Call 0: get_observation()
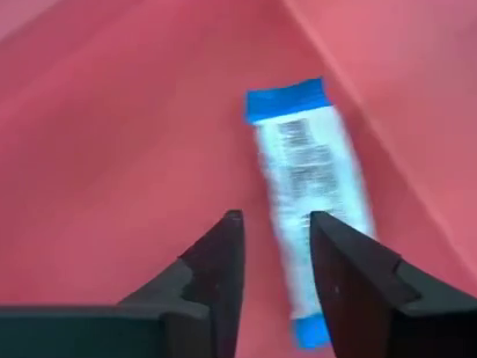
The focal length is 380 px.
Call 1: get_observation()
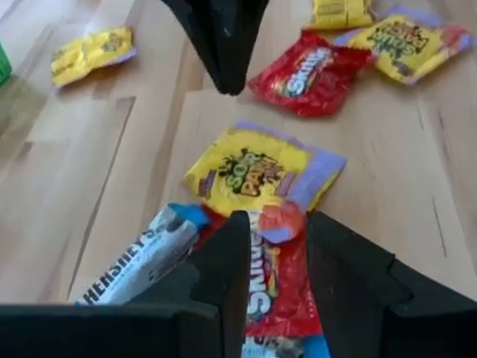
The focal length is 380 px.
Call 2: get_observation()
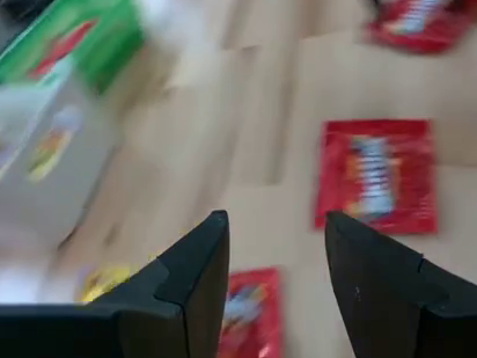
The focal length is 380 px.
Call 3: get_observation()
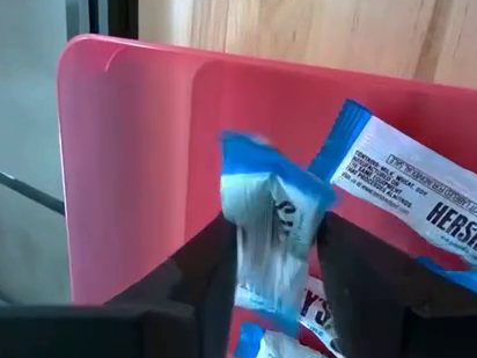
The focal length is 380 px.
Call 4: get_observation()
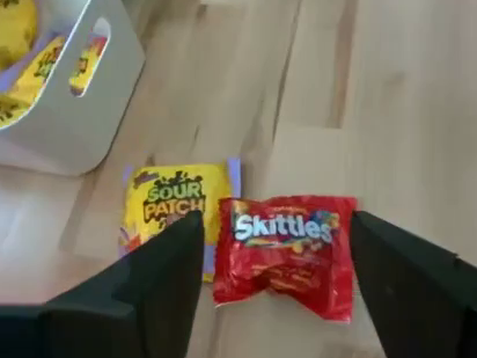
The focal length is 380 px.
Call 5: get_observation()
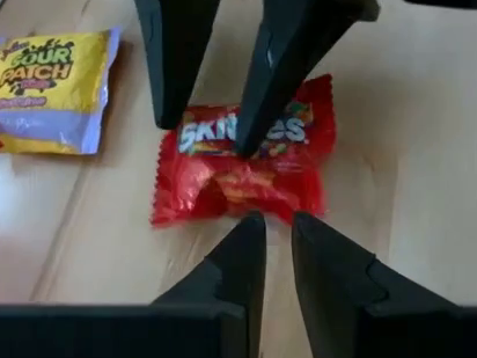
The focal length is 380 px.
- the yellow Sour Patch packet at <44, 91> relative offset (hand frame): Left by 110 millimeters, up by 25 millimeters and forward by 89 millimeters
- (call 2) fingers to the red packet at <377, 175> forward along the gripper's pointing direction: 120 millimeters
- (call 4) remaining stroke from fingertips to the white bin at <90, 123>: 144 millimeters
